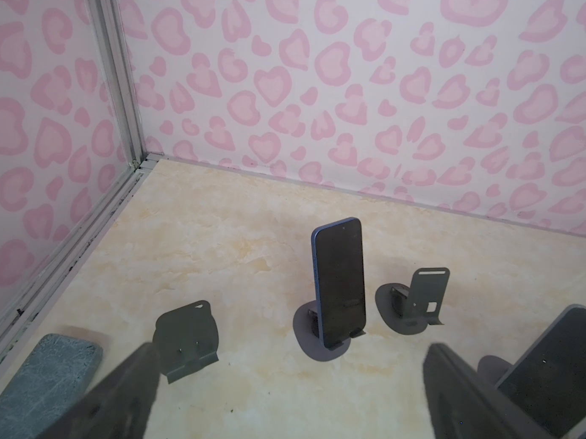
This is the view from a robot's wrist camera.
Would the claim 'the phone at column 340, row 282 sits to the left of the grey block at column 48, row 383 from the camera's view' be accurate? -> no
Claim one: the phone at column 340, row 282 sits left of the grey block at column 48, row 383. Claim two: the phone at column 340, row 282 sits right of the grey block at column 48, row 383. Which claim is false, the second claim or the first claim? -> the first claim
